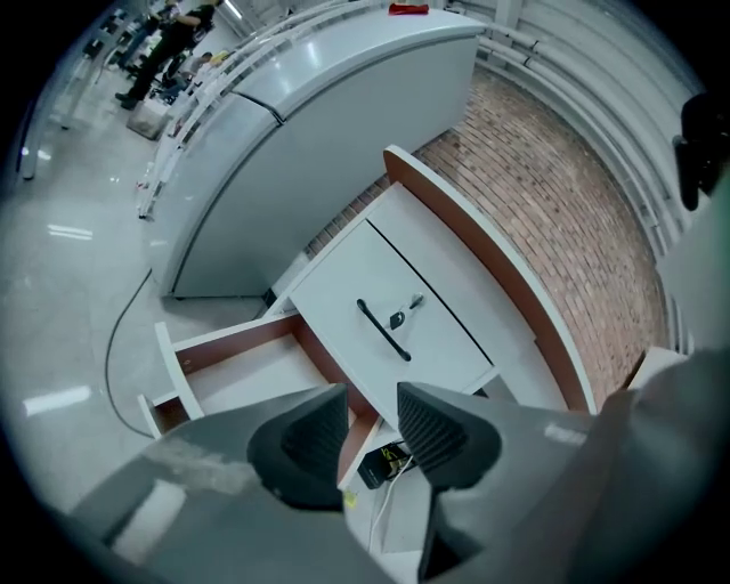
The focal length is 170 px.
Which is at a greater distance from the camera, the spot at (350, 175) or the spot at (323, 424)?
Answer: The spot at (350, 175).
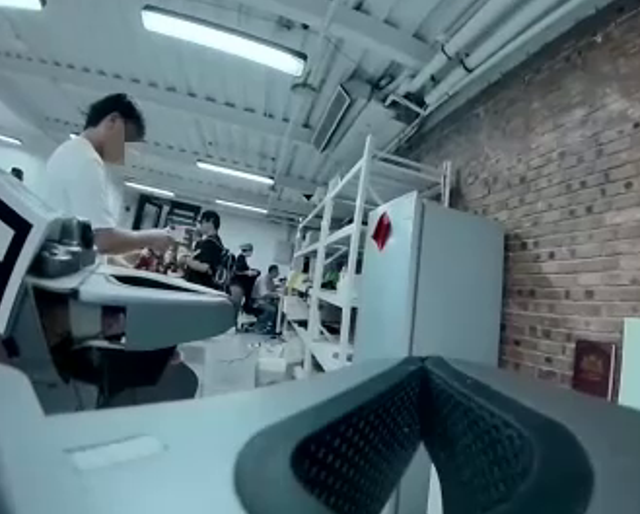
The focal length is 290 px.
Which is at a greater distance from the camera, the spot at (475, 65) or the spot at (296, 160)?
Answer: The spot at (296, 160).
